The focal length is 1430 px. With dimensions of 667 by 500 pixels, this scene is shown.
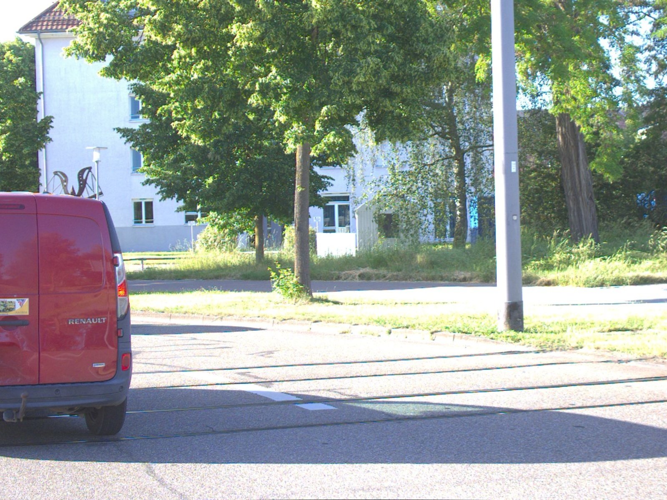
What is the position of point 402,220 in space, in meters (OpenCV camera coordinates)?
(2.34, -0.99, 48.31)

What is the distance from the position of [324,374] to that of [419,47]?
445 inches

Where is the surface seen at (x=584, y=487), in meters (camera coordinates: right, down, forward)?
(1.43, 1.35, 8.12)

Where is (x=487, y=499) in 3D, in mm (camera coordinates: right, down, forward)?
(849, 1365, 7853)

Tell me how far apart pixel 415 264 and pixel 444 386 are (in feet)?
67.1

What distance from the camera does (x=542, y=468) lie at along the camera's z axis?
8.84m

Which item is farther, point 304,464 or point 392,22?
point 392,22

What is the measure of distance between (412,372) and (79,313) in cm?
584

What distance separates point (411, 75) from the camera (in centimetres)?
2377

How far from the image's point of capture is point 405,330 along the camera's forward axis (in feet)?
64.3

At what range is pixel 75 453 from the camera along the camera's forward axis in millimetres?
9707

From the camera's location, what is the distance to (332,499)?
25.9 ft

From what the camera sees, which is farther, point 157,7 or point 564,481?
point 157,7

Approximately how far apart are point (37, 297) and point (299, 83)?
1443cm

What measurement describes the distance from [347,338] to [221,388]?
6.15 metres

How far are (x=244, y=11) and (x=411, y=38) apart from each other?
2.98 metres

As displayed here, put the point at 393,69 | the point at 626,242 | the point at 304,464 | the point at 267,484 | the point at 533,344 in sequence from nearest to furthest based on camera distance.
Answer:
the point at 267,484, the point at 304,464, the point at 533,344, the point at 393,69, the point at 626,242

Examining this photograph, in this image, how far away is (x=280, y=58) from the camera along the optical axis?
2325cm

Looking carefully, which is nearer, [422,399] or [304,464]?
[304,464]

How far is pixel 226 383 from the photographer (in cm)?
1396

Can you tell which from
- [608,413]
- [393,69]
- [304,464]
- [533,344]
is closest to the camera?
[304,464]

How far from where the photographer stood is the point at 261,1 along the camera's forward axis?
878 inches

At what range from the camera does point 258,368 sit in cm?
1517
